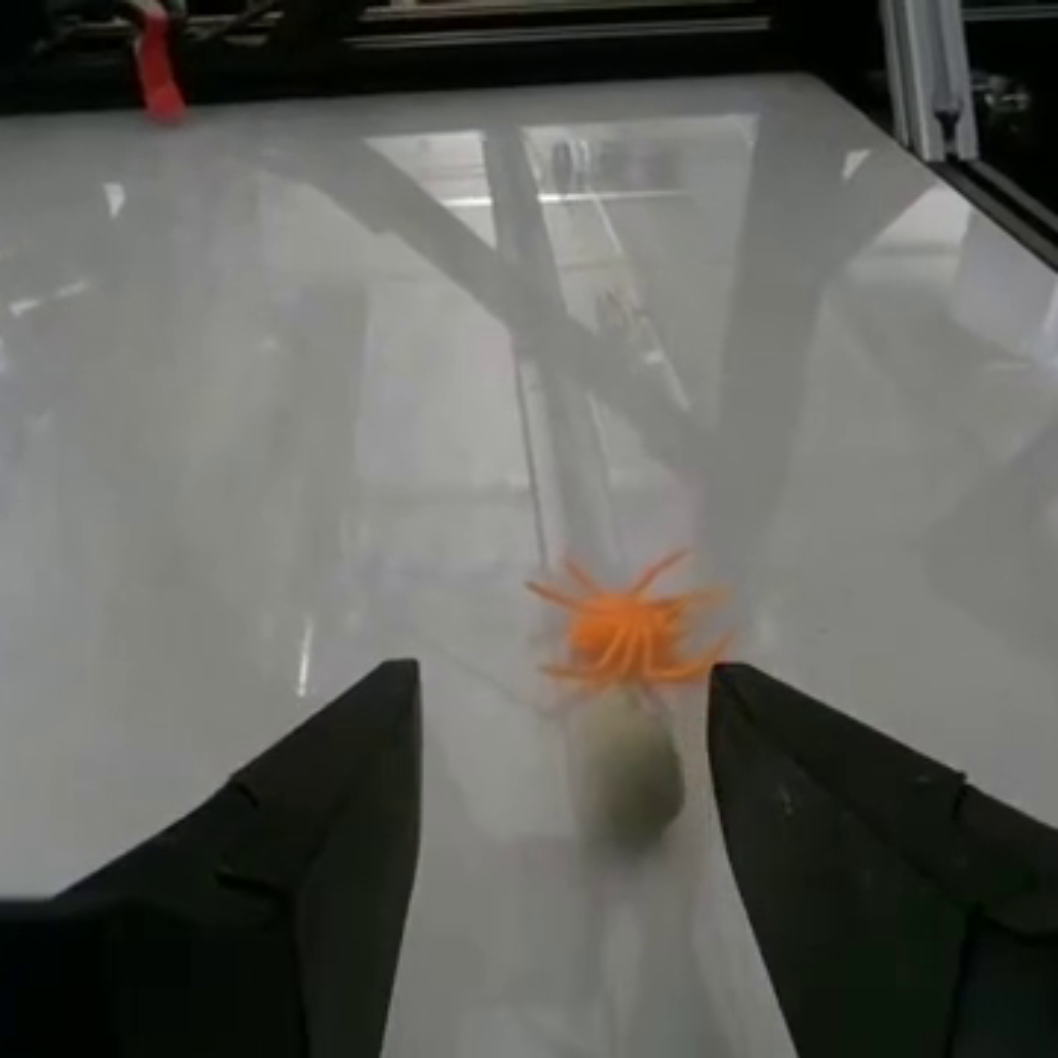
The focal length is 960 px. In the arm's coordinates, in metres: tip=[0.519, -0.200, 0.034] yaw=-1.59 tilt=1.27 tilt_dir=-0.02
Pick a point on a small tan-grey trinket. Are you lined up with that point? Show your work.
Small tan-grey trinket: at (627, 771)
Going straight down, the gripper lands at: (557, 864)
Offset right in the picture: about 0.012 m
Offset up in the picture: about 0.015 m
Picture right, in the arm's axes = (cos(yaw), sin(yaw)) = (cos(-1.59), sin(-1.59)) = (-0.019, -1.000)
Picture up, in the arm's axes = (-sin(yaw), cos(yaw)) = (1.000, -0.019)
Move = offset right * picture right + offset up * picture up = 0.012 * (-0.019, -1.000) + 0.015 * (1.000, -0.019) = (0.015, -0.012) m
Goal = tip + move = (0.519, -0.200) + (0.015, -0.012) = (0.534, -0.212) m
Distance to move = sqrt(0.015^2 + (-0.012)^2) = 0.019 m
Lined up (within 0.02 m)? 0.019 < 0.02, so yes
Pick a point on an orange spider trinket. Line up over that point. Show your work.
Orange spider trinket: at (627, 624)
Going straight down, the gripper lands at: (557, 864)
Offset right in the picture: about 0.015 m
Offset up in the picture: about 0.045 m
Picture right, in the arm's axes = (cos(yaw), sin(yaw)) = (cos(-1.59), sin(-1.59)) = (-0.019, -1.000)
Picture up, in the arm's axes = (-sin(yaw), cos(yaw)) = (1.000, -0.019)
Move = offset right * picture right + offset up * picture up = 0.015 * (-0.019, -1.000) + 0.045 * (1.000, -0.019) = (0.045, -0.016) m
Goal = tip + move = (0.519, -0.200) + (0.045, -0.016) = (0.564, -0.216) m
Distance to move = sqrt(0.045^2 + (-0.016)^2) = 0.048 m
Already lined up (within 0.02 m)? 0.048 >= 0.02, so no
